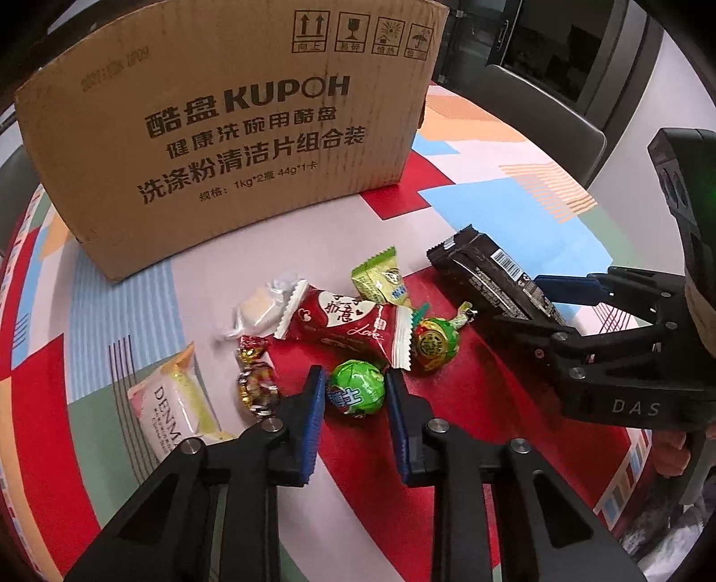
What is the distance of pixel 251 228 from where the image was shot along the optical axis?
16.9 cm

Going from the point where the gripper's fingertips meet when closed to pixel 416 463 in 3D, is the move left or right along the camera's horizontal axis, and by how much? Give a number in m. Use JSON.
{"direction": "right", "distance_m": 0.017}

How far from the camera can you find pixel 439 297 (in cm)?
16.0

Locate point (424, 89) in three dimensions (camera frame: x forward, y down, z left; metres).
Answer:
(0.131, -0.136, -0.044)

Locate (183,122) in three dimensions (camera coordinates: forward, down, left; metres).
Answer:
(0.087, -0.083, 0.078)

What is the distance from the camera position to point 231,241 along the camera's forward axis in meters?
0.16

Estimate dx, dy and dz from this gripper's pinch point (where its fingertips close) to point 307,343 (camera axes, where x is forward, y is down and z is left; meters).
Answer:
(0.004, -0.016, 0.023)

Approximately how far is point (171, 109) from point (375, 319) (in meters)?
0.14

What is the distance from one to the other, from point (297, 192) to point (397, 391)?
135mm

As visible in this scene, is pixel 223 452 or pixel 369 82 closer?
pixel 223 452

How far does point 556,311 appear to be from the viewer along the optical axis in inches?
5.76

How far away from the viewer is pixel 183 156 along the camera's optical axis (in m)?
0.10

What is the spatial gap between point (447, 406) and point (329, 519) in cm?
8.0

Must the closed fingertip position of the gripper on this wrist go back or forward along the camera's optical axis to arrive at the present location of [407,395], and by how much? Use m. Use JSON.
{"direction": "back", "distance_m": 0.034}

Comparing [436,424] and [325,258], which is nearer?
[436,424]

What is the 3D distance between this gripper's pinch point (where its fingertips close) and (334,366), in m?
0.01

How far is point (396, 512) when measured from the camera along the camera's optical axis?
9.9 cm

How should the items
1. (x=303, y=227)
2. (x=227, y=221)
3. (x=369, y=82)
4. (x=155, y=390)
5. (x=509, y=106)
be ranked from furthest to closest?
(x=509, y=106), (x=303, y=227), (x=227, y=221), (x=369, y=82), (x=155, y=390)

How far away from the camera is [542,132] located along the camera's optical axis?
41.3 centimetres

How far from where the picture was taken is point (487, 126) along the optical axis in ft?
1.15

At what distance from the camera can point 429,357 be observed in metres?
0.12

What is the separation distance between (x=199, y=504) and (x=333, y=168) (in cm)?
18.1

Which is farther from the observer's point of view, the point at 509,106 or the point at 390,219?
the point at 509,106

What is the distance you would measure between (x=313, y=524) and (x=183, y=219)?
0.567ft

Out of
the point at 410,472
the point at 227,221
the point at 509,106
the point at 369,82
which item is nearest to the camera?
the point at 410,472

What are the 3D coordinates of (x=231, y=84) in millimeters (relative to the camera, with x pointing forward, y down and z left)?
(84, -98, 55)

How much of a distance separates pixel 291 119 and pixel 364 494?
0.19 meters
